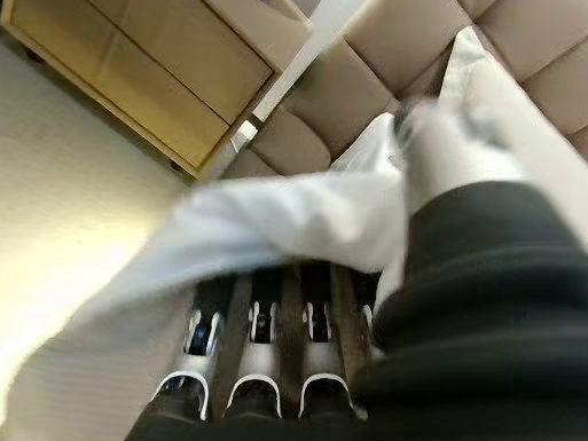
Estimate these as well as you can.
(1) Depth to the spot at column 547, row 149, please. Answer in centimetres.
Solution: 69.1 cm
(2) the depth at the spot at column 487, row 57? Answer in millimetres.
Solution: 739 mm
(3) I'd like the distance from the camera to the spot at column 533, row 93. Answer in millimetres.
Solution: 800 mm
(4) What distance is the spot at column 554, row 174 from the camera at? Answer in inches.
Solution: 27.0 in
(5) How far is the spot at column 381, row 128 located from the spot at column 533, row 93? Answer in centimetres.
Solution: 36.5 cm
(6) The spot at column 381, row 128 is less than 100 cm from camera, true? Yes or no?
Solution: yes
